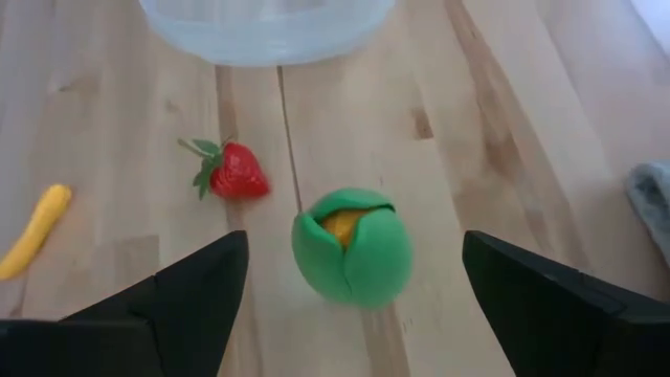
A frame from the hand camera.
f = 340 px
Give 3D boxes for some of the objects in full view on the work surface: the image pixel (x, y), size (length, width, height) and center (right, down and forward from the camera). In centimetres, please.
green ball: [376, 266]; [3.8, 3.8, 8.9]; [1.1, 3.1, 14.5] cm
red strawberry: [232, 172]; [5.0, 3.1, 3.3]; [-6.3, -0.9, 19.5] cm

